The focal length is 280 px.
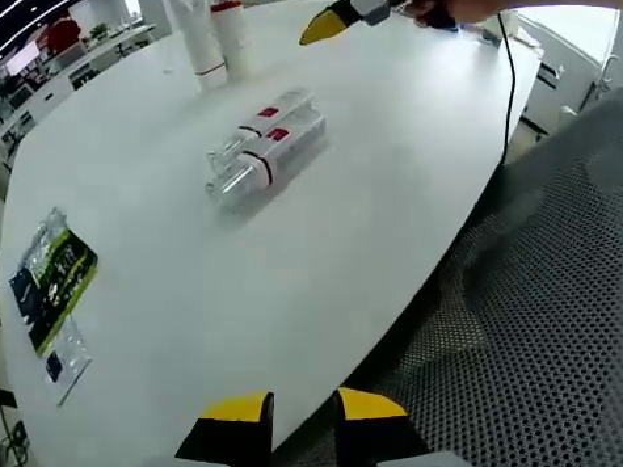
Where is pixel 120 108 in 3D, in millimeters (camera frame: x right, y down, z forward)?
(-342, -242, 380)

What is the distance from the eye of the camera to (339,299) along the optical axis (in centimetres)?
16.4

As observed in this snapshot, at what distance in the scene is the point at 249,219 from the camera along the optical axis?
0.20 meters

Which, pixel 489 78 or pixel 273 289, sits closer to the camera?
pixel 273 289

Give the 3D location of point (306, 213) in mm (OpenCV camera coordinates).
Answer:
(-4, -15, 204)

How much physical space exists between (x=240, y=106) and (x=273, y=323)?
264mm

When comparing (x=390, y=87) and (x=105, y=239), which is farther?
(x=390, y=87)

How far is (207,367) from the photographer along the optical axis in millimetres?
143

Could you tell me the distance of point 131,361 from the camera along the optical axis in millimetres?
144

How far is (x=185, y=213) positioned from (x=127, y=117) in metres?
0.29

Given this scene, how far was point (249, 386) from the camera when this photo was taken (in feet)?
0.45

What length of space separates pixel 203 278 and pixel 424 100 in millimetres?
321

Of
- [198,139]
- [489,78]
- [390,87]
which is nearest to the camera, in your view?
[198,139]

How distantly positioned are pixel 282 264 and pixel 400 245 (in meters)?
0.08

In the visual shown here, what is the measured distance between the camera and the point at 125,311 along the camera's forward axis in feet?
0.54

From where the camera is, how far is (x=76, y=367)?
0.450ft

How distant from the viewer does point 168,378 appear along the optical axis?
0.453ft

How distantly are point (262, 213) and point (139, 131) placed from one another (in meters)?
0.25

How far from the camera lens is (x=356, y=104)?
29.2 cm

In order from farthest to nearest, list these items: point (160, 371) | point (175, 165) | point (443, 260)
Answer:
point (175, 165), point (443, 260), point (160, 371)

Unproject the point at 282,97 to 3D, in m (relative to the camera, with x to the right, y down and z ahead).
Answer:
(-0.028, -0.138, 0.256)

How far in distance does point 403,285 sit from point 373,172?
0.10m

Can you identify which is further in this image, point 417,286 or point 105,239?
point 105,239
